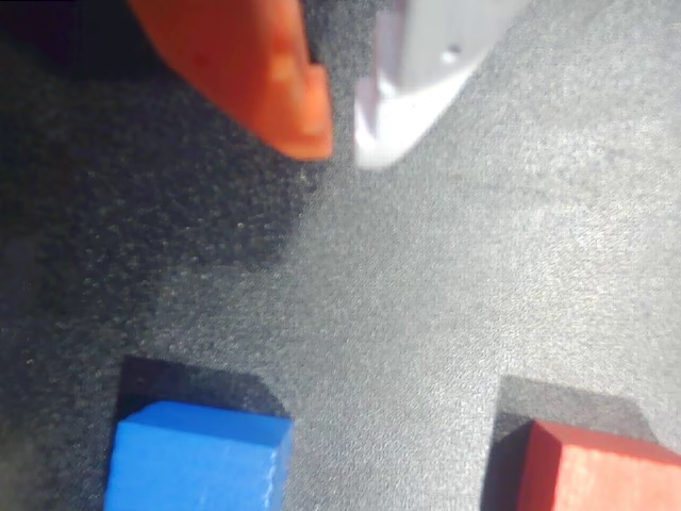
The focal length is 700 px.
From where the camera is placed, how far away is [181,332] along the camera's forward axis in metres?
0.155

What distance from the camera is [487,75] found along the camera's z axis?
0.527ft

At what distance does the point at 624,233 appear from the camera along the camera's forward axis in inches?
6.15

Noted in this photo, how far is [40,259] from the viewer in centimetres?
15.6

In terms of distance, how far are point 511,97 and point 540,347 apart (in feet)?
0.189

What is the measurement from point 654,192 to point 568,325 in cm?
3.7

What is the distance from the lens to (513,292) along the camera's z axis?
15.5 centimetres

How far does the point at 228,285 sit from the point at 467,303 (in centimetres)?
5.3

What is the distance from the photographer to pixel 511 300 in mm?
155

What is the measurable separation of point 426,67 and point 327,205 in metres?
0.038

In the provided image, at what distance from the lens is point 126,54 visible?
162mm

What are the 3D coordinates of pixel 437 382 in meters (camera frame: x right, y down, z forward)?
(0.016, 0.029, 0.153)

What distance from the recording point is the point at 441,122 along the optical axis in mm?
160

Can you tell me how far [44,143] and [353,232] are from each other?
2.99 inches

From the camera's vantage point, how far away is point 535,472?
140 mm

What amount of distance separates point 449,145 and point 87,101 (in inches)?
3.36

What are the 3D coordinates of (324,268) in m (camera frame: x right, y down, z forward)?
(-0.009, 0.004, 0.156)

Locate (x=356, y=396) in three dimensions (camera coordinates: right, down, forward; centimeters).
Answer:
(-0.2, 3.2, 15.3)
